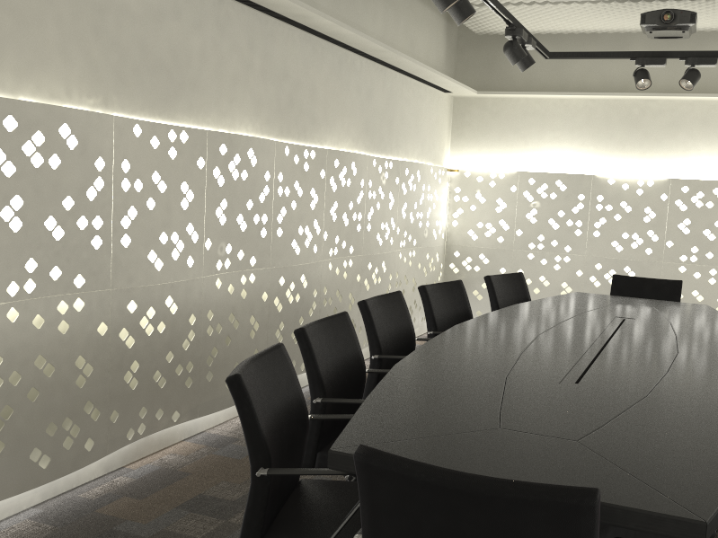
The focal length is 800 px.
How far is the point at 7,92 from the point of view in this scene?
2.63 meters

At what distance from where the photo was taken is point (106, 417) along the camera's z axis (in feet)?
10.2

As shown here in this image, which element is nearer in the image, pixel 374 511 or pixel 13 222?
pixel 374 511

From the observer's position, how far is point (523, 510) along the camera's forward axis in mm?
1237

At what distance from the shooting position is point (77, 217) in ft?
9.45

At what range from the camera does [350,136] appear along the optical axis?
5.04 m

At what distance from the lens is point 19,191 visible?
2.63 metres

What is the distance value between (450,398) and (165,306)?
5.39ft

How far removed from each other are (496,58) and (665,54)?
7.28 feet

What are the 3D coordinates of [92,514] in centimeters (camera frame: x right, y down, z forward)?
(-94, 86, 283)

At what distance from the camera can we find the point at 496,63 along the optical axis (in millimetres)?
6717

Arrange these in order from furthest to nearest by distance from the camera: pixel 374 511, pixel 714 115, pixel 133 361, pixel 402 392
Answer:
pixel 714 115
pixel 133 361
pixel 402 392
pixel 374 511

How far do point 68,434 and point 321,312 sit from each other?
6.69 ft

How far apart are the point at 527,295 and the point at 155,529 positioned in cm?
267

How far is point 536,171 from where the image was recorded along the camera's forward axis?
6491 mm

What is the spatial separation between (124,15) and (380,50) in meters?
2.03

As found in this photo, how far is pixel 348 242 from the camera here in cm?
505

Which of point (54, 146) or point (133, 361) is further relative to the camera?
point (133, 361)

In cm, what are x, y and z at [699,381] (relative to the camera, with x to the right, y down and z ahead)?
(107, 35, 246)

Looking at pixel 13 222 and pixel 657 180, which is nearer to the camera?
pixel 13 222

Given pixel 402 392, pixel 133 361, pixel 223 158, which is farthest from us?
pixel 223 158

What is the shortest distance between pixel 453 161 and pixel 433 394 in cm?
501

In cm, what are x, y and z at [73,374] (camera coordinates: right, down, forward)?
(-103, 38, 292)
